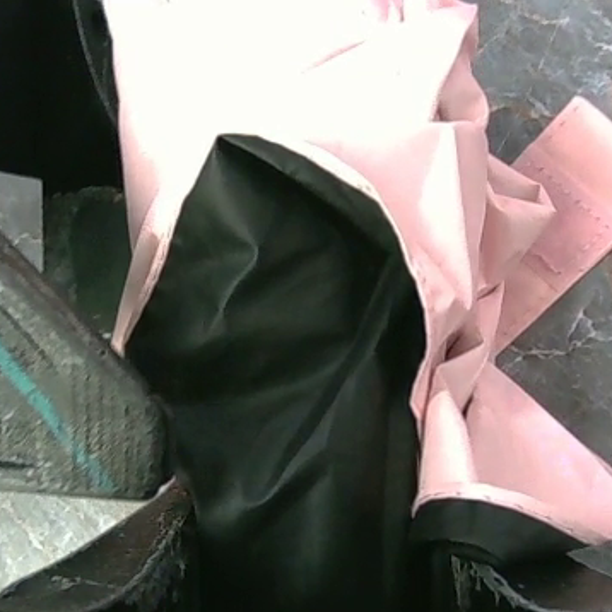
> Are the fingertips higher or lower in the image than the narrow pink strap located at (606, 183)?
lower
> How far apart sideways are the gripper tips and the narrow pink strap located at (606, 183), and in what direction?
6.6 cm right
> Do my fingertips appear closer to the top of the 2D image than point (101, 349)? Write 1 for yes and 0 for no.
0
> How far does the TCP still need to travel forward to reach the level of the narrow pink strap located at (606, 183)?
about 4.8 cm
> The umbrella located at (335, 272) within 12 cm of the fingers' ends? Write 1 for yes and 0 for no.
1
